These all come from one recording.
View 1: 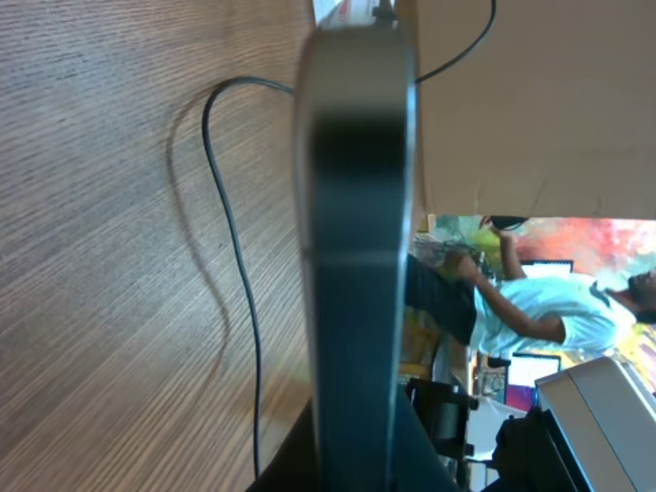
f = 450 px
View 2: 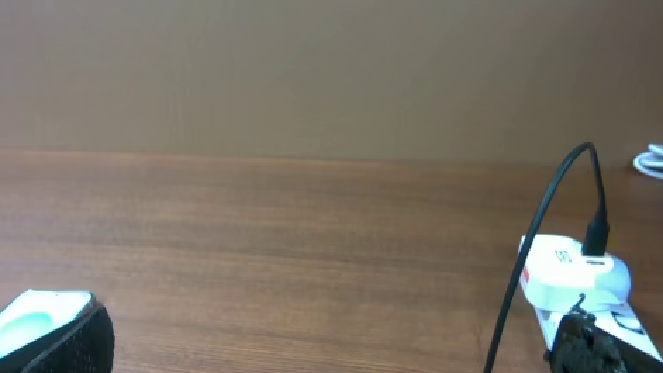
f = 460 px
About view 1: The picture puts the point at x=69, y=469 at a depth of 22.8 cm.
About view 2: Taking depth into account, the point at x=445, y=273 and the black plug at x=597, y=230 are 13.4 cm apart.
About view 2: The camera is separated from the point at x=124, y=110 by 65.8 cm.
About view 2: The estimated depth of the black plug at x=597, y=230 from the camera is 32.8 cm.
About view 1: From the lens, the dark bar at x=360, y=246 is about 4.6 cm away.
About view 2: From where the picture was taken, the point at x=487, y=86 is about 58.1 cm away.
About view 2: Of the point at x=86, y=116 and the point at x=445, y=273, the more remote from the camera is the point at x=86, y=116.
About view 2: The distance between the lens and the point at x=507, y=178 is 58.5 cm.
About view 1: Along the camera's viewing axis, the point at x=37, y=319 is 20.8 cm out.
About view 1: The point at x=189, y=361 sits 30.2 cm from the camera.
